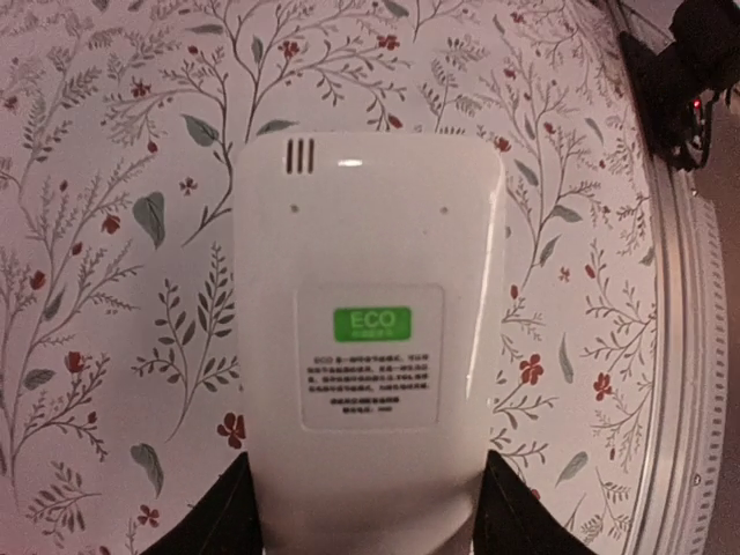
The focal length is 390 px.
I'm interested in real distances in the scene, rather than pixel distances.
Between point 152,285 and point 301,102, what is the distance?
143 mm

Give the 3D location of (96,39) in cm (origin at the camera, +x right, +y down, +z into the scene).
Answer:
(-20.6, -17.7, 21.6)

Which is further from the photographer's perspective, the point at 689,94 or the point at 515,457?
the point at 689,94

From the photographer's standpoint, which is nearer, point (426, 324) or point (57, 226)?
point (426, 324)

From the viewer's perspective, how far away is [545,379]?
217 millimetres

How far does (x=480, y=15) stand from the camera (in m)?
0.30

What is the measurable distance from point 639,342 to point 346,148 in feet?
0.91

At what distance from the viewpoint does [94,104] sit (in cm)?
20.3

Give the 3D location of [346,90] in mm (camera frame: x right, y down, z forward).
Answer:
(-13, -120, 243)

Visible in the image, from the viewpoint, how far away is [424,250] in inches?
2.93

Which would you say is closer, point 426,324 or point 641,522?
point 426,324

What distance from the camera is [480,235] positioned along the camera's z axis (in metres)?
0.07

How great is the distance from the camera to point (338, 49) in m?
0.25

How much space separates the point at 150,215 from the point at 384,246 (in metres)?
0.17

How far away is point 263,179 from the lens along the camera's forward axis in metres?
0.07

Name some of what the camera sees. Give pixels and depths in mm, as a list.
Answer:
- white sticker [370,356]: 76 mm
- remote control [370,254]: 74 mm

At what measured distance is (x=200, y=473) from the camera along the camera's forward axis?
16.5cm

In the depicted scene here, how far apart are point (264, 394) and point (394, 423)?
0.090ft
